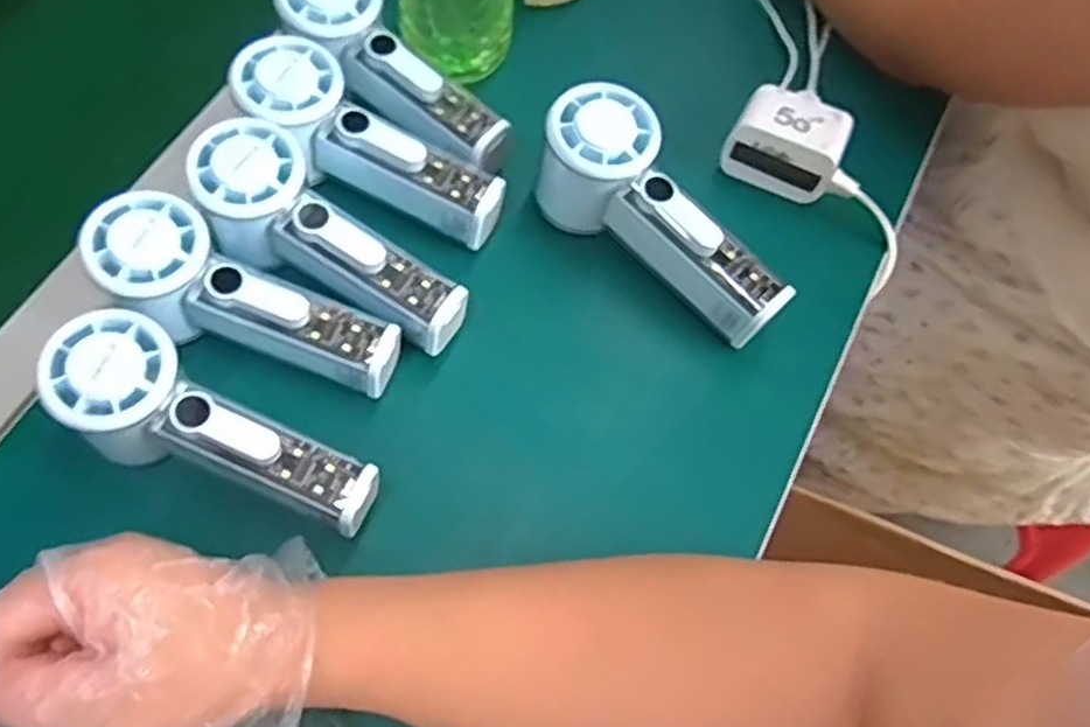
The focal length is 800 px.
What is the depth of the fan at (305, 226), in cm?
41.0
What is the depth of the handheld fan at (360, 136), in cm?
43.1
